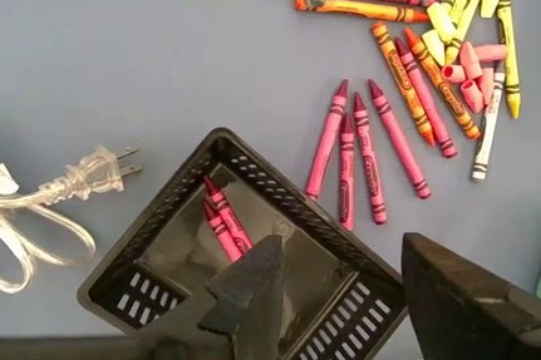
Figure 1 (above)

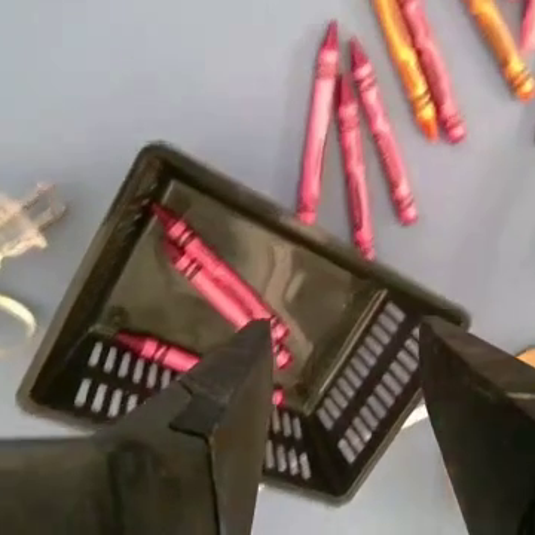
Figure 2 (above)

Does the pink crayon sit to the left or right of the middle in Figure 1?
Right.
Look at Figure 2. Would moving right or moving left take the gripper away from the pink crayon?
Left.
